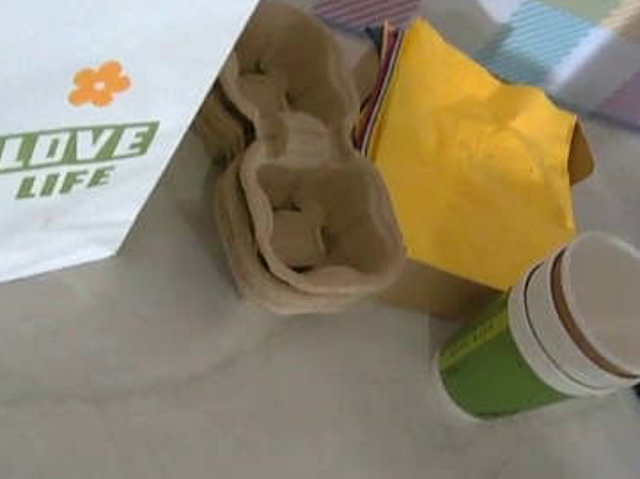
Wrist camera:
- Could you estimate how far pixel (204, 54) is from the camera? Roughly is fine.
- about 286 millimeters
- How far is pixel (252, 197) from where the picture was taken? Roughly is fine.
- about 395 millimeters
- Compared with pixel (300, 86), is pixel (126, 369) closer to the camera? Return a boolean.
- true
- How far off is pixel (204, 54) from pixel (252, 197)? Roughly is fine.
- about 120 millimeters
